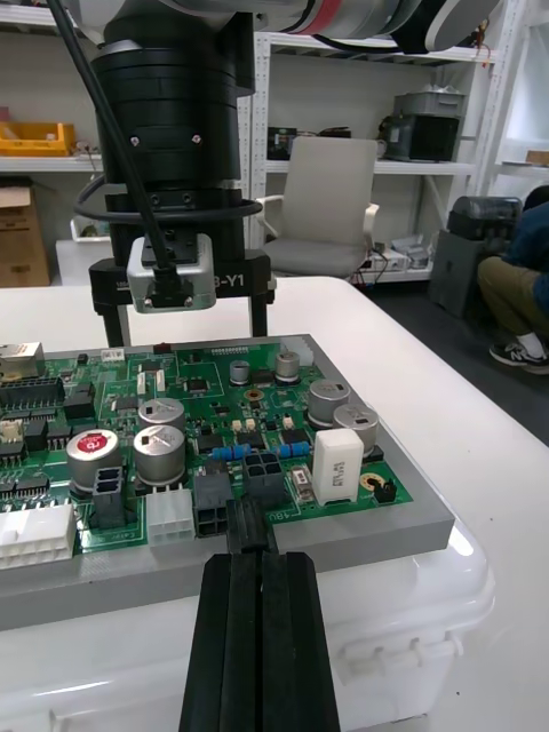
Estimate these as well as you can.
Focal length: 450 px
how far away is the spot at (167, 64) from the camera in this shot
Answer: Approximately 0.218 m.
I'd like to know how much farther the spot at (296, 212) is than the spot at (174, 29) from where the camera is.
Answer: Approximately 2.110 m.
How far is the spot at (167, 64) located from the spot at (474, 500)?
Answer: Approximately 0.368 m.
